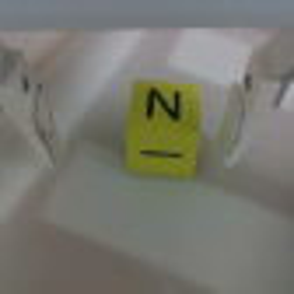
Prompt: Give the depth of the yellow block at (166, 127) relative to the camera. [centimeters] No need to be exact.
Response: approx. 16 cm

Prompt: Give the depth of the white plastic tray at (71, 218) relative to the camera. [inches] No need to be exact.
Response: approx. 7 in

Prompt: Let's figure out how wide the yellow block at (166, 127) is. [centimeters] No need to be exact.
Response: approx. 3 cm

